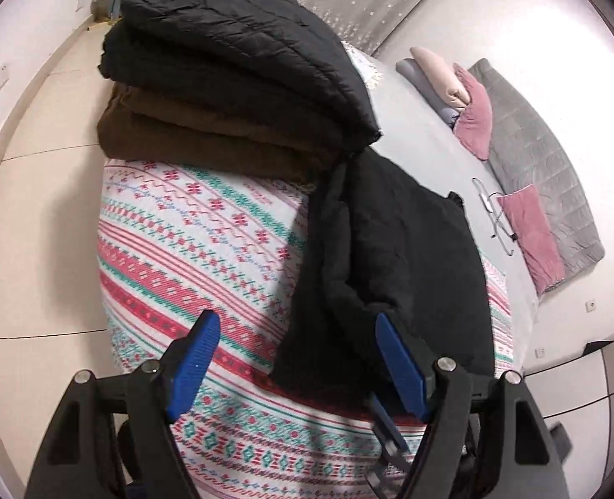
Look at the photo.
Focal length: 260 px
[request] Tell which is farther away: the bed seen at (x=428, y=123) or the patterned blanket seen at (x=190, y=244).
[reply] The bed is deeper.
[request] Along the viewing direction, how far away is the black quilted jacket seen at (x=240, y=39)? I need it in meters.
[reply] It's 0.134 meters away.
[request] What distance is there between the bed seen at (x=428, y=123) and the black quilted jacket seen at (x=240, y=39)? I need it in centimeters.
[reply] 120.0 centimeters or so.
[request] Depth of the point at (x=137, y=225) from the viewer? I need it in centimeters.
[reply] About 18.9 centimeters from the camera.
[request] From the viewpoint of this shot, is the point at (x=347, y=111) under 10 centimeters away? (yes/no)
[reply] no
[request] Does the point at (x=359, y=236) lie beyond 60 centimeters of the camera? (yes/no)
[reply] no
